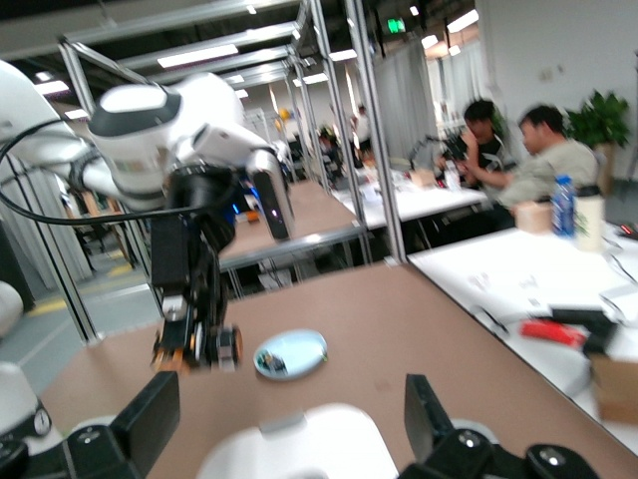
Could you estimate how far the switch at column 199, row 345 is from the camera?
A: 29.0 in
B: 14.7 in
B
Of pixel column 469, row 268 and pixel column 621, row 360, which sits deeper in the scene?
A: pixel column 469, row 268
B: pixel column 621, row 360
A
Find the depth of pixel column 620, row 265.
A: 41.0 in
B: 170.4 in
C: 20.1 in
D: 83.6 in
A
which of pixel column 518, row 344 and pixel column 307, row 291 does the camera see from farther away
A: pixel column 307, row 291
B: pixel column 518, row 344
A
